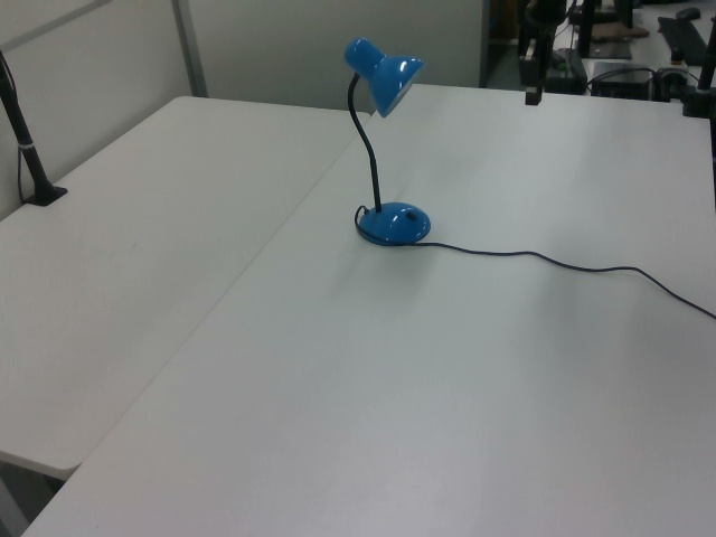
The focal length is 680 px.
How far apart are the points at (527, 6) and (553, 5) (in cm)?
3.6
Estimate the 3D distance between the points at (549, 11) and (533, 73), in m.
0.088
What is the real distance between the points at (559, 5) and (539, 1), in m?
0.031
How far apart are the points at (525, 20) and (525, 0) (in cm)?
2.8
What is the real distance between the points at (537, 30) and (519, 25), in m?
0.030
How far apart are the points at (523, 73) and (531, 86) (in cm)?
4.4
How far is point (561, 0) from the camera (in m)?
0.978
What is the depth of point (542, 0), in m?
0.972
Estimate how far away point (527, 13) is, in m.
0.991
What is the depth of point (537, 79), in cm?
103.6
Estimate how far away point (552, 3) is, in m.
0.974
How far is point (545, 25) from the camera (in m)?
0.991
